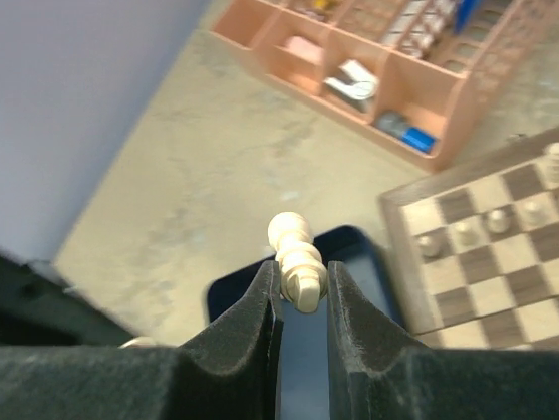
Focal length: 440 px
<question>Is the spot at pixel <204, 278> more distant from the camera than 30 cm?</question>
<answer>yep</answer>
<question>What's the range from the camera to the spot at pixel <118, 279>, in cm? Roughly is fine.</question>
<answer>61 cm</answer>
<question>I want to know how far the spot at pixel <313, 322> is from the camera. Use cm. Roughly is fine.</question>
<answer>45 cm</answer>
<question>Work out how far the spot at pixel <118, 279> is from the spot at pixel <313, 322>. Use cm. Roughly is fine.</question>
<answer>30 cm</answer>
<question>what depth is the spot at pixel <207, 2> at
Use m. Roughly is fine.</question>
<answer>0.73 m</answer>
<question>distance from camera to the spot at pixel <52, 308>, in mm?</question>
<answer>209 mm</answer>
